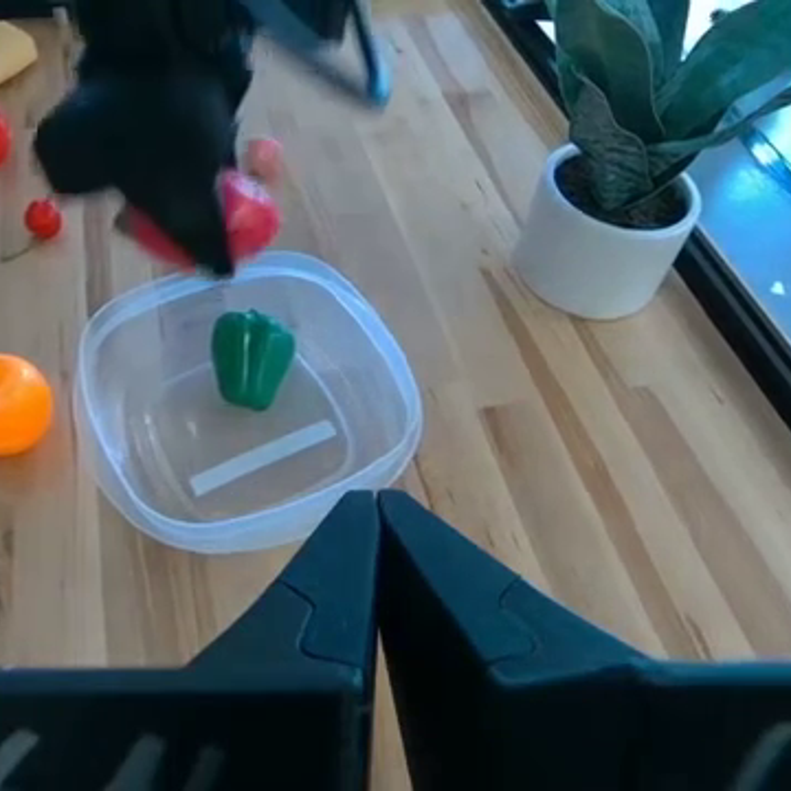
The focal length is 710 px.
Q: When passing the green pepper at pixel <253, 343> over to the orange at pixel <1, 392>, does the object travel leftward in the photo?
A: Yes
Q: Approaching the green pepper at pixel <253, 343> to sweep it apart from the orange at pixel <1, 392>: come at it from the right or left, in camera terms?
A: Left
